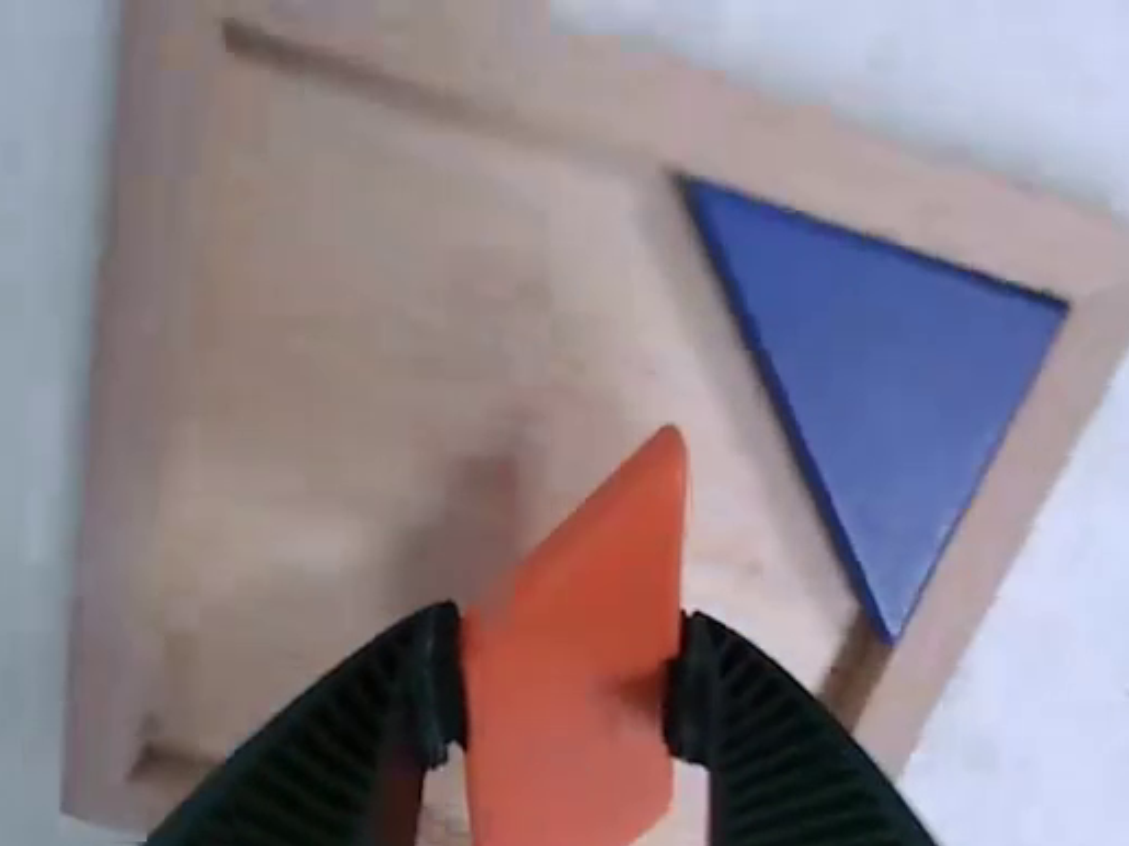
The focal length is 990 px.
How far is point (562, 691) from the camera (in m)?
0.121
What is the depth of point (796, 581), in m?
0.139
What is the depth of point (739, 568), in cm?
13.9
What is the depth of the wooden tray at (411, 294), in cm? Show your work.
Physical span ≈ 12.8 cm
Edge pixels: (93, 396), (1057, 470)
Apparent span = √((1057 - 93)² + (470 - 396)²) = 967 px
Depth = focal length · physical span / apparent span = 990 · 12.8 / 967 = 13.1 cm
